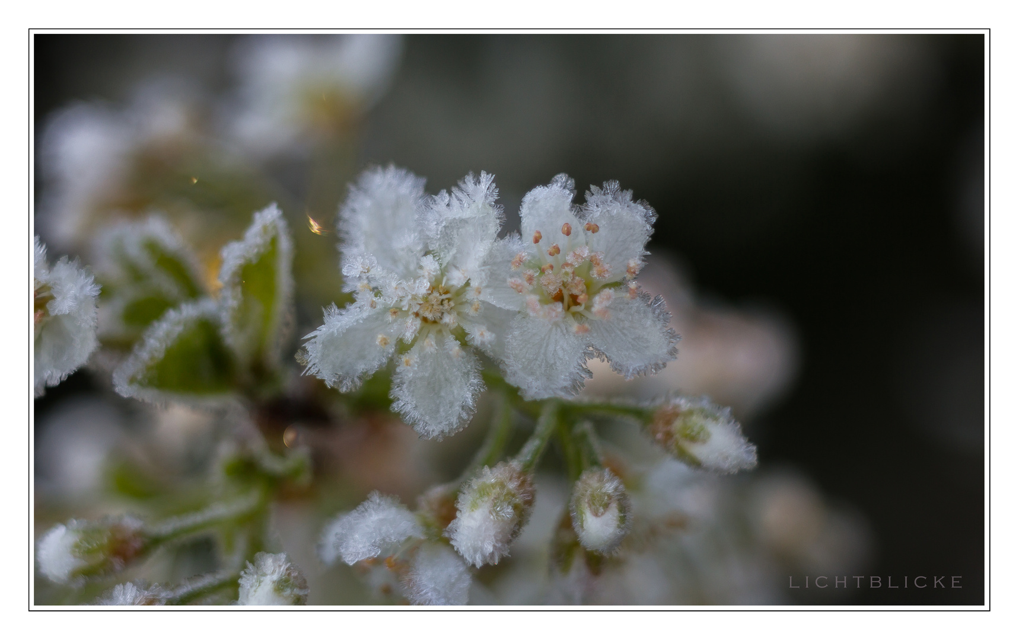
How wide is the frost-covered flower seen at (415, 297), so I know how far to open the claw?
0.5 inches.
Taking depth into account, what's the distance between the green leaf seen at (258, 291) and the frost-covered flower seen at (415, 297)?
0.4 inches.
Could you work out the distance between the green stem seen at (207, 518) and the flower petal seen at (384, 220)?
0.9 inches.
